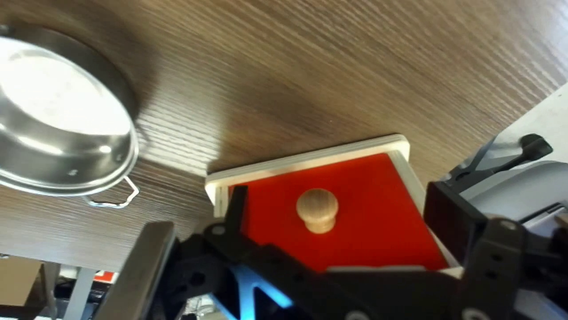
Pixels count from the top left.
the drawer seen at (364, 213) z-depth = 0.19 m
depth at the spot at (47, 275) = 1.33 m
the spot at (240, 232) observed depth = 0.12 m
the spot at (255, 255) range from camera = 0.09 m
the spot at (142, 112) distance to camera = 0.20 m
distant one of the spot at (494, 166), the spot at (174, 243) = the spot at (494, 166)
